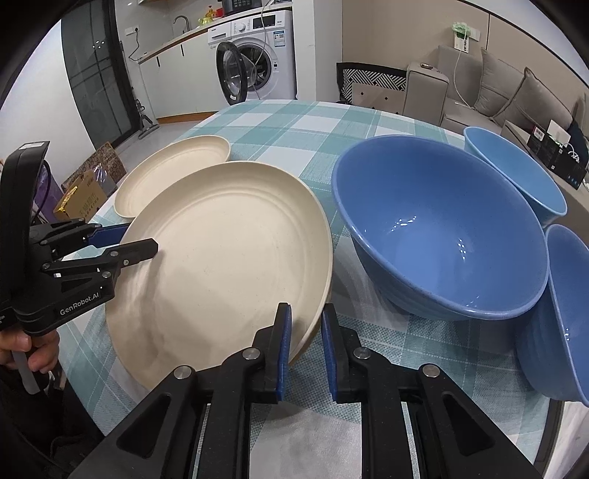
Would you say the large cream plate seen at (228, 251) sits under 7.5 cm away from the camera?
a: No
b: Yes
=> a
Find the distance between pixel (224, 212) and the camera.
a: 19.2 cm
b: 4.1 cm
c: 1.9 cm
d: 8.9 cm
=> a
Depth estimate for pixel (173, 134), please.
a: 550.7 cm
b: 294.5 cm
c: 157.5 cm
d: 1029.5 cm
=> c
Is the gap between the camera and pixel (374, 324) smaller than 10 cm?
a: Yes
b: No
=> b
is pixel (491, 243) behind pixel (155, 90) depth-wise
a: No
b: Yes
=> a
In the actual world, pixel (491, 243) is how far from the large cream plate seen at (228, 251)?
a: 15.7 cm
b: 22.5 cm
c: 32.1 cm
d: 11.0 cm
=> b
